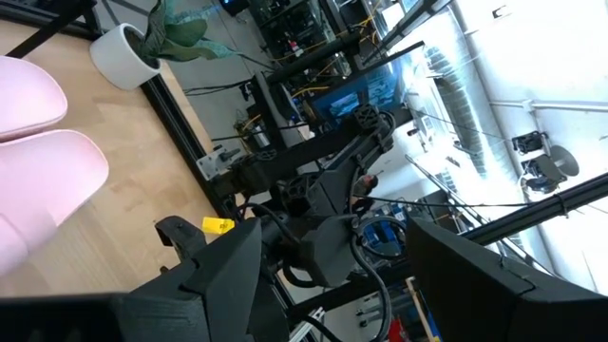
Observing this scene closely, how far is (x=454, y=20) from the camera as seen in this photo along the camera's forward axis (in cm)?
360.4

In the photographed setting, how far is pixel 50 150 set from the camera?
0.301 meters

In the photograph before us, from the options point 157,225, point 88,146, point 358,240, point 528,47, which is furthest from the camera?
point 528,47

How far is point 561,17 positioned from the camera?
8.125 ft

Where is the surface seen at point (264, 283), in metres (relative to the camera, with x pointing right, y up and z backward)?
(-0.040, -0.106, -0.298)

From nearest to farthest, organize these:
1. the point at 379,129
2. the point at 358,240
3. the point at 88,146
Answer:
the point at 358,240
the point at 88,146
the point at 379,129

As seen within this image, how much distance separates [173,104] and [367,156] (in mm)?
465

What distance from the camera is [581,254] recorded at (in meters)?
3.369

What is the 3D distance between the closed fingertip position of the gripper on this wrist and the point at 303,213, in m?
0.242

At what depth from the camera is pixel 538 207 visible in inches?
25.60

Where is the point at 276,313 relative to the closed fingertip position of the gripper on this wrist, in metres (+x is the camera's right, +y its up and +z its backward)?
(-0.036, -0.103, -0.159)

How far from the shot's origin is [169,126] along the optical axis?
0.654 metres

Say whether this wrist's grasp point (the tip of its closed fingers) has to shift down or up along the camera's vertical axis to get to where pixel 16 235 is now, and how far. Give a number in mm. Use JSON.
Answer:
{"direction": "down", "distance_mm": 25}

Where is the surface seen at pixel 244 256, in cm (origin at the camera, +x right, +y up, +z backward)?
(-1.7, -2.2, -8.3)

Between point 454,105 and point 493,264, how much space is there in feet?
15.022

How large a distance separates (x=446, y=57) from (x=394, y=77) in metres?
3.209

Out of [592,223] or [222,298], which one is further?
[592,223]

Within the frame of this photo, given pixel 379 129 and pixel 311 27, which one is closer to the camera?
pixel 379 129

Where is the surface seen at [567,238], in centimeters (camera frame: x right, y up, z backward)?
(298.9, -74.0, -348.7)

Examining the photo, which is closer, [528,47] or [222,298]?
[222,298]

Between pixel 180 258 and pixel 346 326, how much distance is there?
380.8 cm

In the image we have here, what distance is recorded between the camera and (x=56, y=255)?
291mm

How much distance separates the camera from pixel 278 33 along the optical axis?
4935mm

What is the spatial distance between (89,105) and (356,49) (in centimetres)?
98.0

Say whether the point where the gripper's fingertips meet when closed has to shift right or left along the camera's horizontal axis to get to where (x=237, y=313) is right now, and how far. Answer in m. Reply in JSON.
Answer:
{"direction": "left", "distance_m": 0.028}

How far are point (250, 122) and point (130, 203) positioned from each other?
3.198 meters

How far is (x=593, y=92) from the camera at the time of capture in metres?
2.518
